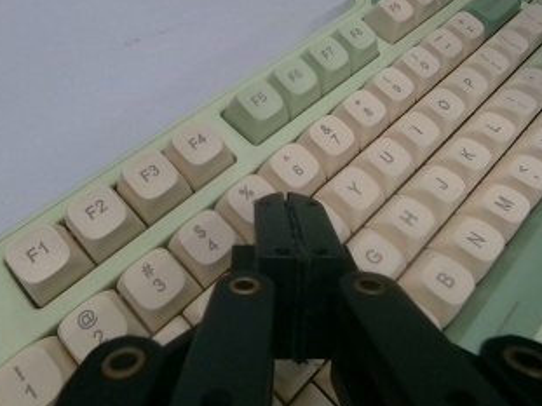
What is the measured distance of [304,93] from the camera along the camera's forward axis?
142mm

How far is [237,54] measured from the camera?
206mm

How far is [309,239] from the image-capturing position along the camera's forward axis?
0.081 m

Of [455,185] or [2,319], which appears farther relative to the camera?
[455,185]

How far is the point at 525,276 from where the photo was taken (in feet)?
0.389

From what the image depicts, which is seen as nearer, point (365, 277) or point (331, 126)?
point (365, 277)

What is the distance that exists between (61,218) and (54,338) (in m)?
0.035

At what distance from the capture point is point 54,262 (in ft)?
0.327

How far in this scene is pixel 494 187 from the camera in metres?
0.134

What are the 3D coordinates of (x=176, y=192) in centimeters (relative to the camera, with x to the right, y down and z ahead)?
(-3.0, -0.3, 11.9)

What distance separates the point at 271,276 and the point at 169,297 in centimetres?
3.8

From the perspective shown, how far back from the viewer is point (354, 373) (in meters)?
0.066

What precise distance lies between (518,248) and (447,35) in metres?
0.097

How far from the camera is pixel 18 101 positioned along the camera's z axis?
177mm

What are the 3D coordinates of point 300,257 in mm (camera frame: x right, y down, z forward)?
(6, 11, 77)

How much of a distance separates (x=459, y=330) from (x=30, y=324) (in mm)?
120

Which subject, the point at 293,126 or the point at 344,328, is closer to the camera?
the point at 344,328

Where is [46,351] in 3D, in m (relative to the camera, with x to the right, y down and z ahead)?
(-0.056, 0.037, 0.090)

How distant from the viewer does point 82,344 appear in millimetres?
92

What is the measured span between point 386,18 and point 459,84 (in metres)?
0.044

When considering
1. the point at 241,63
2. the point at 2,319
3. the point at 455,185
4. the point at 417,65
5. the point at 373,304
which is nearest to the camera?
the point at 373,304

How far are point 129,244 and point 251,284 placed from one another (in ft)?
0.190

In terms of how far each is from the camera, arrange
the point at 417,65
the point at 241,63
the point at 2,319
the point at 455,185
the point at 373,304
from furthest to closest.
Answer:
the point at 241,63, the point at 417,65, the point at 455,185, the point at 2,319, the point at 373,304
